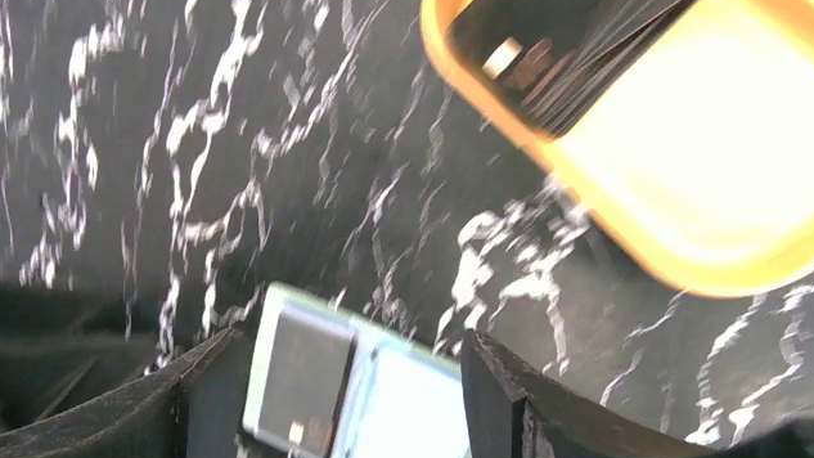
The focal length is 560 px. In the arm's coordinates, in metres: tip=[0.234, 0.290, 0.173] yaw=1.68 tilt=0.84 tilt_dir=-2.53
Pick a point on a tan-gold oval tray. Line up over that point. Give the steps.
Tan-gold oval tray: pixel (734, 130)
Where the gripper would land: (506, 266)
Error right in the image: about 0.096 m
Error up in the image: about 0.065 m
Image right, in the arm's axes = (cos(yaw), sin(yaw)) = (cos(1.68), sin(1.68)) = (-0.109, 0.994)
Image up, in the arm's axes = (-sin(yaw), cos(yaw)) = (-0.994, -0.109)
Move = error right * image right + error up * image up = 0.096 * (-0.109, 0.994) + 0.065 * (-0.994, -0.109) = (-0.075, 0.088) m
Goal = tip + move = (0.234, 0.290) + (-0.075, 0.088) = (0.159, 0.378) m
Distance to move = sqrt((-0.075)^2 + 0.088^2) = 0.116 m
Lined up before the move (within 0.02 m)? 0.116 >= 0.02, so no
